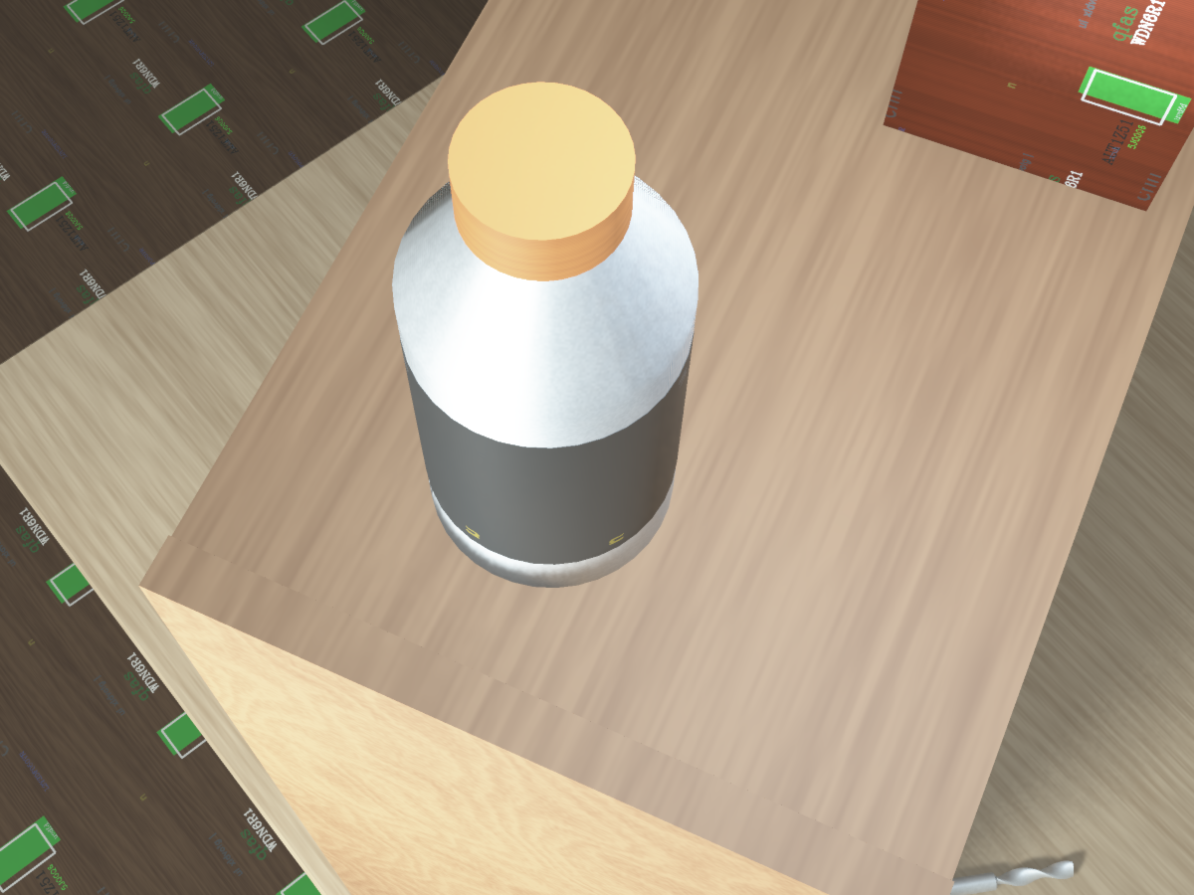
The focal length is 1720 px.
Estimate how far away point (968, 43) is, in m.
0.392
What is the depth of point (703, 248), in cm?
41.5
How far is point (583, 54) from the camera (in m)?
0.438
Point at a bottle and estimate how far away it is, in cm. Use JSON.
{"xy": [547, 338], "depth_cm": 29.0}
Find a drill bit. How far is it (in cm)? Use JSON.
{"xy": [1010, 878], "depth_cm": 93.0}
